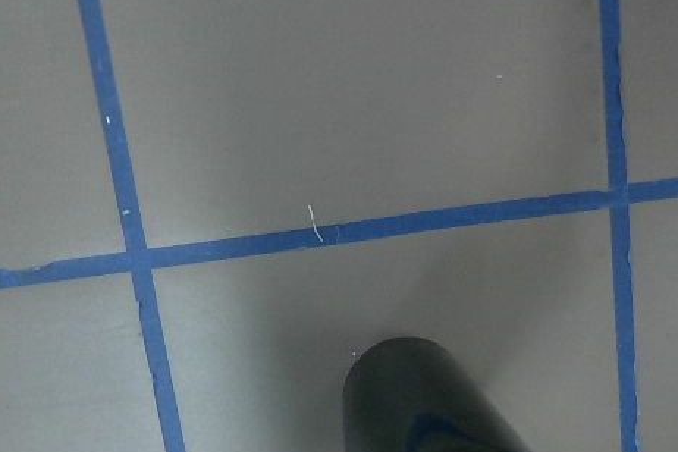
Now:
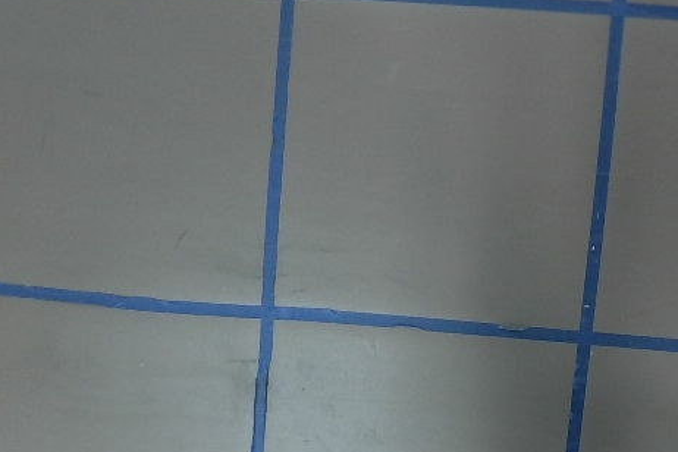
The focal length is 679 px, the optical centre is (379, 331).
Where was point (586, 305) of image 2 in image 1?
[125, 212]
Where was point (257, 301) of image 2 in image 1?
out of view
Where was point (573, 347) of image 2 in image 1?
[124, 278]
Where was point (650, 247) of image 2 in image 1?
[196, 100]
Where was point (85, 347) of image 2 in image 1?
out of view
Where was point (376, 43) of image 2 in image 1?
out of view
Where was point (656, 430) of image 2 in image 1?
[282, 371]
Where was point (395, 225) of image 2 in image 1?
out of view
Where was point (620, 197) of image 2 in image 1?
[125, 29]
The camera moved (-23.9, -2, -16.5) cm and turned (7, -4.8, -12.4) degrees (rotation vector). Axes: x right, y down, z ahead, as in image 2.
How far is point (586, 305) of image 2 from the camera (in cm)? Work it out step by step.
In image 1: (125, 212)
Lens distortion: small
Without the rotation = (125, 212) rotated by (-7, 4.8, 12.4) degrees = (213, 254)
Shift in x = 213 - 586 = -373 px
Pixels from centre = 213 - 379 = -166 px
Depth = (focal length * move right - pixels from centre * move ahead) / shift = (679 * (-23.9) - (-166) * (-16.5)) / (-373) = (-16228.1 - 2739) / (-373) = -18967.1 / (-373) = 50.9 cm
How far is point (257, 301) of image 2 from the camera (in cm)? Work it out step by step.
In image 1: out of view, so can't triangulate
Depth by eye ~ 52.0 cm
